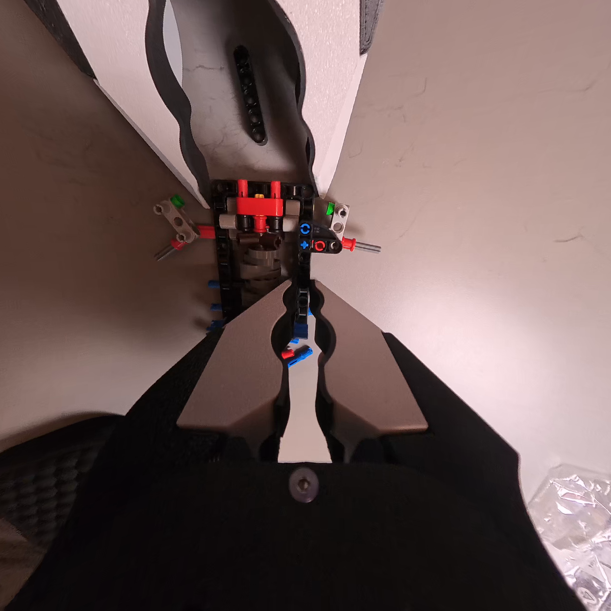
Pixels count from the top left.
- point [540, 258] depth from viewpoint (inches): 6.3
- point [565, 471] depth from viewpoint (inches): 9.0
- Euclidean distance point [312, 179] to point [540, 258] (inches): 5.9
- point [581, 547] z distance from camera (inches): 9.8
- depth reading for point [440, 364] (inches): 7.5
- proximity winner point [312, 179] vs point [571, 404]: point [312, 179]
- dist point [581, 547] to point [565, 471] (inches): 3.8
